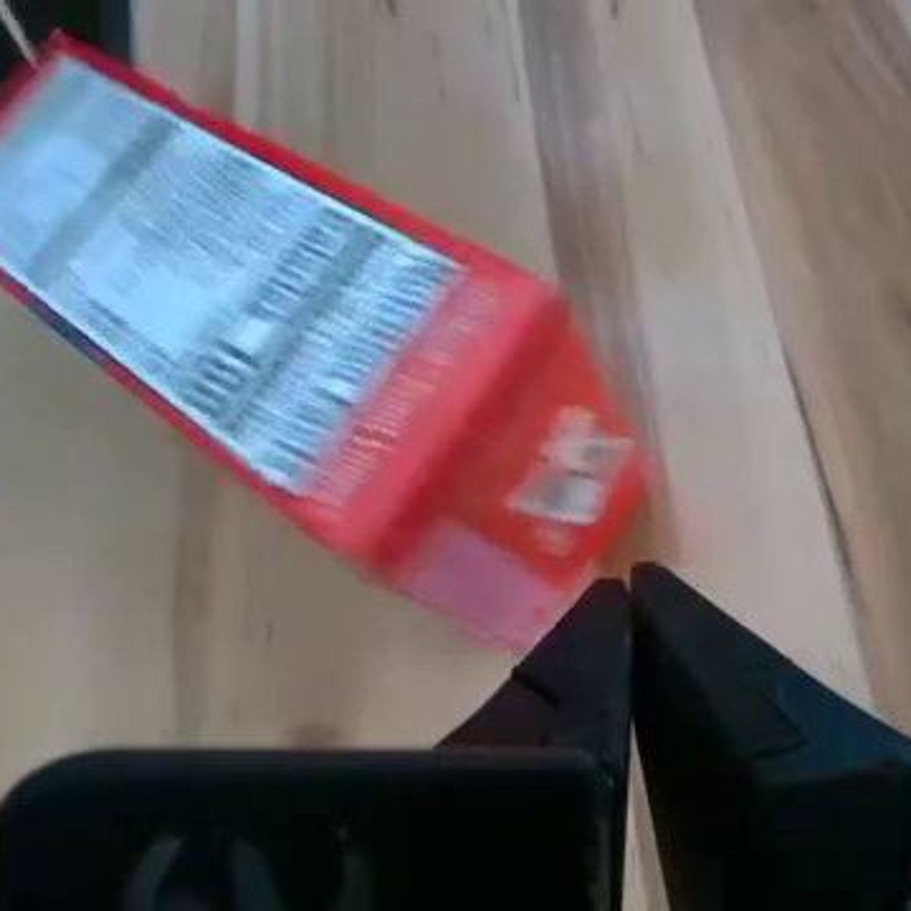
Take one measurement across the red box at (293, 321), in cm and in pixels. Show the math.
True span ≈ 4.3 cm
Edge pixels: (211, 451), (374, 195)
Span in the image = √((374 − 211)² + (451 − 195)²) = 303 px
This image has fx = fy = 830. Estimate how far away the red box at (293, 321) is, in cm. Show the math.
Distance from the camera = focal length × true span / span in the image = 830 × 4.3 / 303 = 11.8 cm
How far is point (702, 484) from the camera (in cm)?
16.3
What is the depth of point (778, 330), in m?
0.170
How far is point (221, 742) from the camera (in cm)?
17.2
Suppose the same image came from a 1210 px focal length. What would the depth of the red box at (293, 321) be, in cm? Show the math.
Distance from the camera = focal length × true span / span in the image = 1210 × 4.3 / 303 = 17.2 cm
